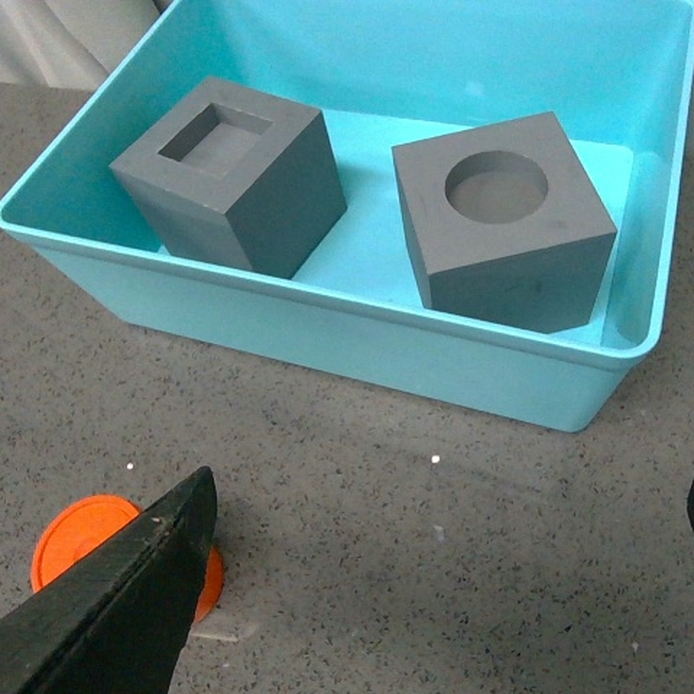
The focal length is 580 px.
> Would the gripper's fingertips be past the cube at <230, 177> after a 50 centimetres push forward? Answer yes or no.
yes
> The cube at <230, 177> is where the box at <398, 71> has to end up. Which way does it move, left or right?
left
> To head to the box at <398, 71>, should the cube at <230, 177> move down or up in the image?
up
